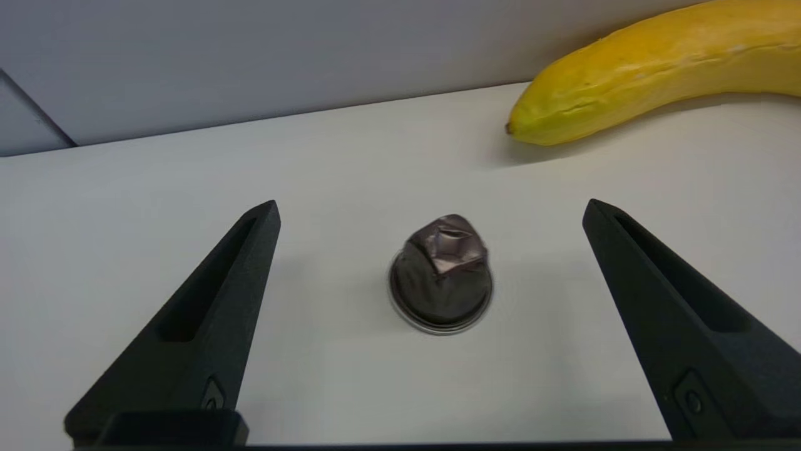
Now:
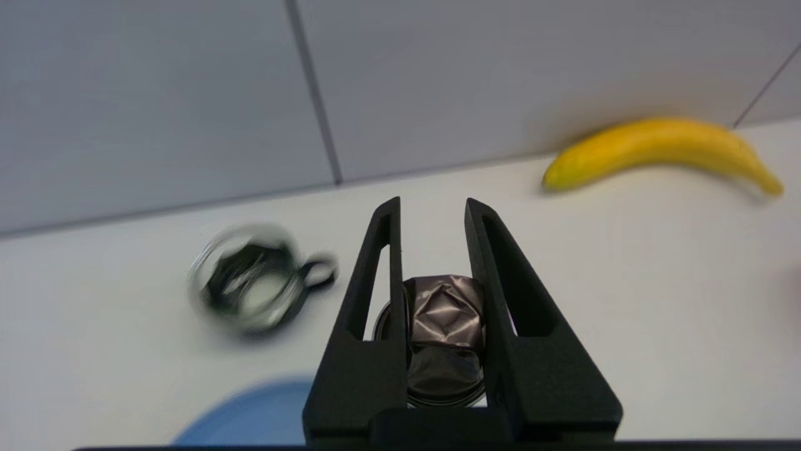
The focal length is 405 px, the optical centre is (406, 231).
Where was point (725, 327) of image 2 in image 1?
out of view
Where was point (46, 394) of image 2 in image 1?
out of view
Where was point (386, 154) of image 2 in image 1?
[157, 68]
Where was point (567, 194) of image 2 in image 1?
[558, 159]
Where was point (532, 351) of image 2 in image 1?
on the gripper
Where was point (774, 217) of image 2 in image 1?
out of view
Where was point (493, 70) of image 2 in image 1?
out of view
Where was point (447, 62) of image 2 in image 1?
out of view
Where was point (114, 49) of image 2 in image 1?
out of view
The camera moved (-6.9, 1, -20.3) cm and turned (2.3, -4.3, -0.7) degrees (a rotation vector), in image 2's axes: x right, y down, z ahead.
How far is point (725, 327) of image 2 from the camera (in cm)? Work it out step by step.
In image 1: out of view, so can't triangulate
Estimated depth ≈ 30.0 cm
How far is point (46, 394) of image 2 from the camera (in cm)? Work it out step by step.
In image 1: out of view, so can't triangulate
Estimated depth ≈ 29.8 cm
